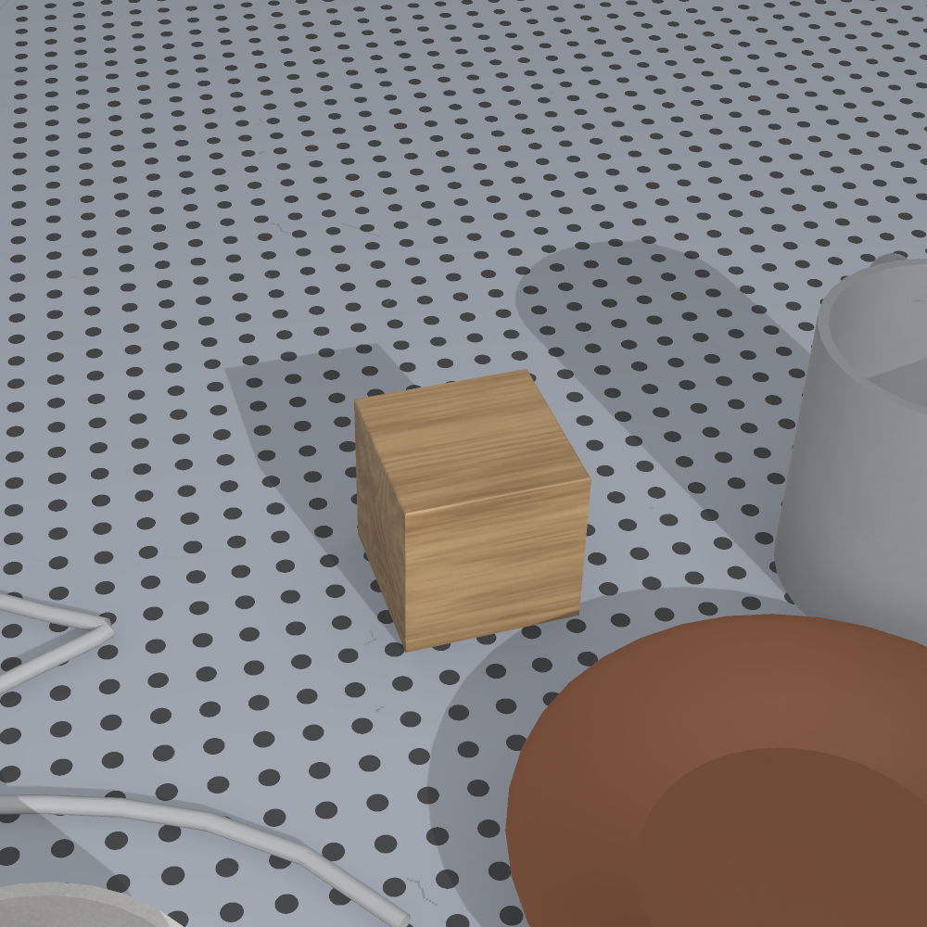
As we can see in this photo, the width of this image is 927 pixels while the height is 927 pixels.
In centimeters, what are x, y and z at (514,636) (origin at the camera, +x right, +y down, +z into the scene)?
(1.5, 5.0, 47.4)

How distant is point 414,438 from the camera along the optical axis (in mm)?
459

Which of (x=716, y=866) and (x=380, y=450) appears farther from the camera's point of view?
(x=380, y=450)

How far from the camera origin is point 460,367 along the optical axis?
575mm

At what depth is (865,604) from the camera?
0.46 m

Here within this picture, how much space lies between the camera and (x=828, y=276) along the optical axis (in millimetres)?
624

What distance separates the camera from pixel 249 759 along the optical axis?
1.434ft

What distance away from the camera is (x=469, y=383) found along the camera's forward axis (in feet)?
1.57

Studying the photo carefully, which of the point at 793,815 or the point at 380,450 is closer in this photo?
the point at 793,815

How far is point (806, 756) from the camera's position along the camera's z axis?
1.431ft

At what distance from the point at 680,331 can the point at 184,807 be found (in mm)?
266

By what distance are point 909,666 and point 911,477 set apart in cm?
5.2

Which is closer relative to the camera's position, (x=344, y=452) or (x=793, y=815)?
(x=793, y=815)

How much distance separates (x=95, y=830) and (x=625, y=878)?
134 mm

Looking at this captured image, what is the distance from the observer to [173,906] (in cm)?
40.1

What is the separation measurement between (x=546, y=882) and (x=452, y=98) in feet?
1.41

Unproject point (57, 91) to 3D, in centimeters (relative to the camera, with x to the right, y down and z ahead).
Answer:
(-18.0, -16.4, 72.8)

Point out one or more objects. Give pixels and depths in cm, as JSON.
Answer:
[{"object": "mug", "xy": [862, 457], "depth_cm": 43.8}]
